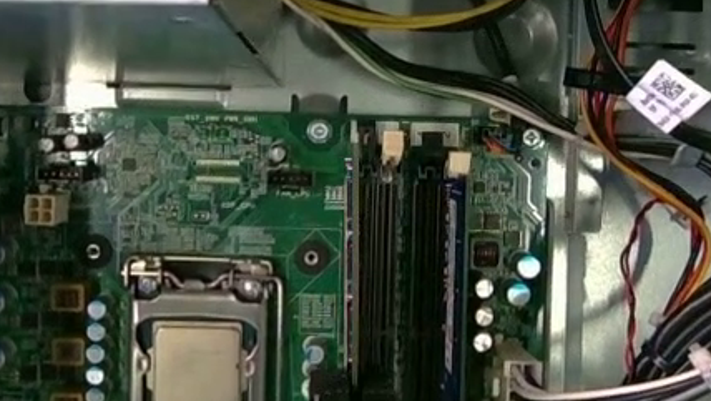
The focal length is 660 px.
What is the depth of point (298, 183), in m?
0.220
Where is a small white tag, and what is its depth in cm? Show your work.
Location: (666, 97)
Endpoints: (644, 77), (691, 116)
Size in the image = √((691 - 644)² + (116 - 77)²) = 61 px
Actual size ≈ 1.4 cm
Distance from the camera = focal length · actual size / size in the image = 660 · 1.4 / 61 = 15.1 cm
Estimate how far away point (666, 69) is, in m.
0.139
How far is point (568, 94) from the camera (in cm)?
22.7
